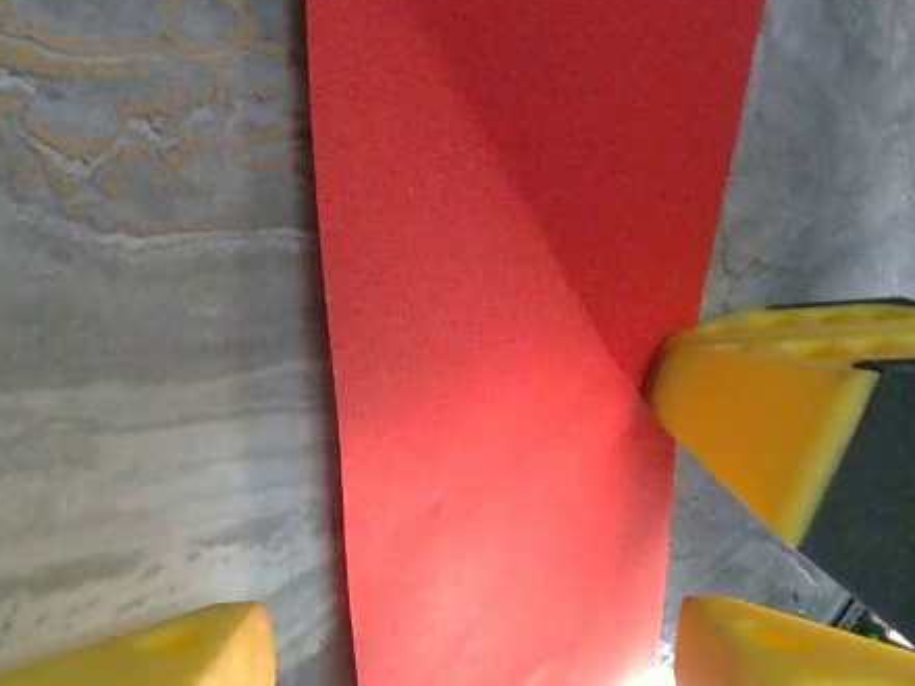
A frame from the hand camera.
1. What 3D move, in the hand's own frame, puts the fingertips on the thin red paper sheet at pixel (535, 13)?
0.8 cm to the right, 6.4 cm up and 4.8 cm forward
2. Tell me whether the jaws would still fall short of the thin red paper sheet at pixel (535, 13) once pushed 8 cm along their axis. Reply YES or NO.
NO
